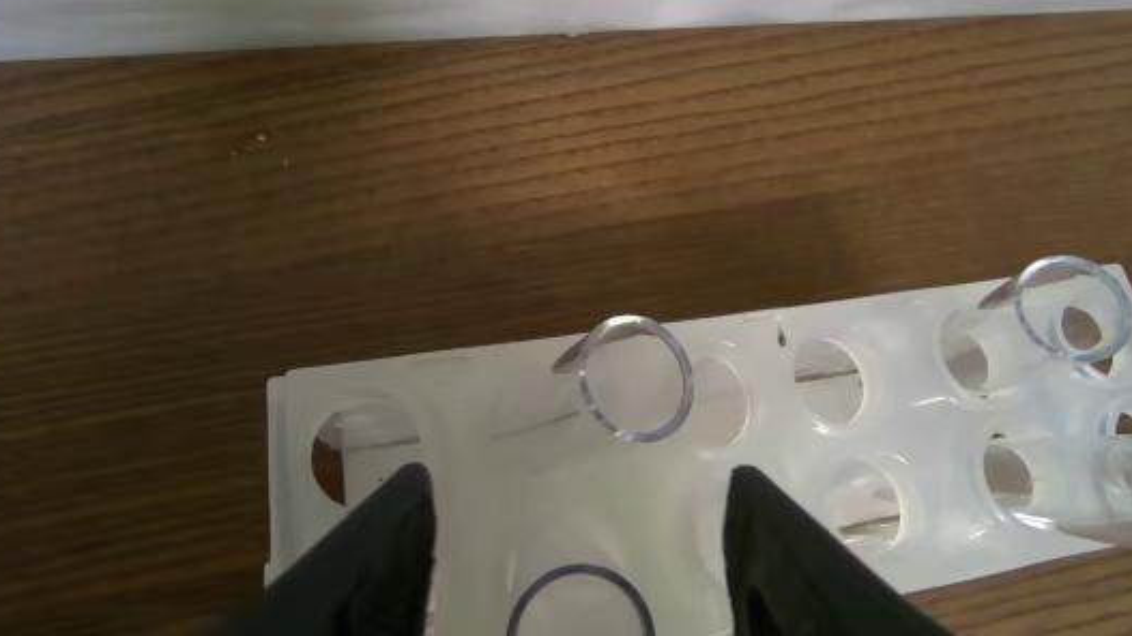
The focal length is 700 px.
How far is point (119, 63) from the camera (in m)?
0.233
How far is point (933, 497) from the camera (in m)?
0.128
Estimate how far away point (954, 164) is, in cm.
27.2
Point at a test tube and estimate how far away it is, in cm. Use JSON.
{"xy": [1049, 325], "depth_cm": 14.3}
